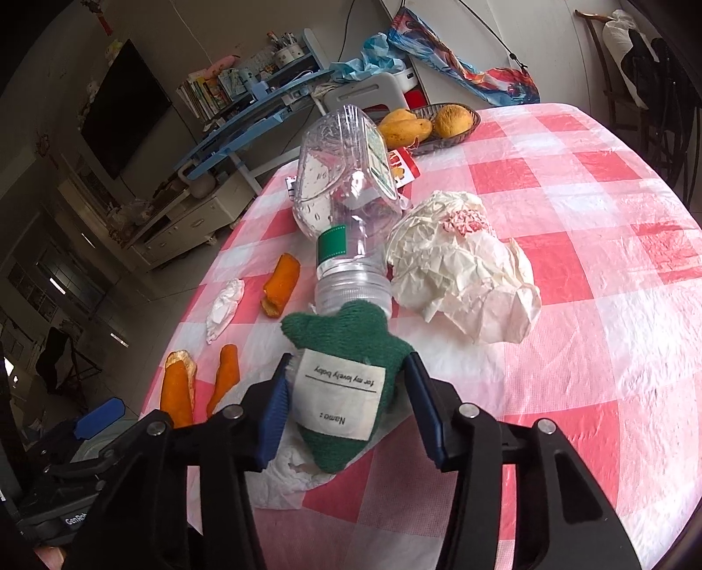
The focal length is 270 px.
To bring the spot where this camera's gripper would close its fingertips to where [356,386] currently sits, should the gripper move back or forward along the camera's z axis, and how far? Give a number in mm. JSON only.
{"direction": "back", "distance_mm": 30}

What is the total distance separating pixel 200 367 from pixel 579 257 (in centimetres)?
28.1

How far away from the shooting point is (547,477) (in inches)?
1.66

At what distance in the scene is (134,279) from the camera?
2.490 meters

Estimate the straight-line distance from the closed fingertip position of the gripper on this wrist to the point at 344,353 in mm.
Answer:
30

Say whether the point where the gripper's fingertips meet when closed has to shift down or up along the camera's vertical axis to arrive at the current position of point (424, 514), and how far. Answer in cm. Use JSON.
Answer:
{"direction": "down", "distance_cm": 5.1}

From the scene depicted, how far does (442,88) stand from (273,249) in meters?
1.039

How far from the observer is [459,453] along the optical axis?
6.1cm

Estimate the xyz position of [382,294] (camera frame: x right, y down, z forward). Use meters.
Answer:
(0.015, 0.000, 0.129)

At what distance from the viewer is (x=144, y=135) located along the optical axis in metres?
1.301

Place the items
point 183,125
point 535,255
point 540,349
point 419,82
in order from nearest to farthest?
point 540,349, point 535,255, point 419,82, point 183,125

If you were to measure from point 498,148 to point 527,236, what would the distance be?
0.137 m

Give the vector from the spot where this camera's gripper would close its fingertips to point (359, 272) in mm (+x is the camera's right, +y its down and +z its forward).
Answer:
(3, -47, 0)

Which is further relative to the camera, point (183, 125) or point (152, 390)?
point (183, 125)

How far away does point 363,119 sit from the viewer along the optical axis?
0.541ft

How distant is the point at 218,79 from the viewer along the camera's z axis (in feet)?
3.113

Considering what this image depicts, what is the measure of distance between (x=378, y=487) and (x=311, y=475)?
31 millimetres

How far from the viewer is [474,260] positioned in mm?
110

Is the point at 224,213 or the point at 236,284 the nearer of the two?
the point at 236,284

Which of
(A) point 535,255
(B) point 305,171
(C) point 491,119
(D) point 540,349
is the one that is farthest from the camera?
(C) point 491,119

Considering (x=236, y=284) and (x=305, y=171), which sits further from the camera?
(x=236, y=284)

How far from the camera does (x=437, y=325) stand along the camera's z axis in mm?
134

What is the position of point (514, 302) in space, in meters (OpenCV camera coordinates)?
(0.066, 0.003, 0.095)

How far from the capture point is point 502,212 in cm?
16.2

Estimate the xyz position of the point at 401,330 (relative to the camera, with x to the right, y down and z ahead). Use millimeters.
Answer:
(27, 20, 141)

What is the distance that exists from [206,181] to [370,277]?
1.575 meters

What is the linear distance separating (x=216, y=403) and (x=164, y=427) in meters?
0.087
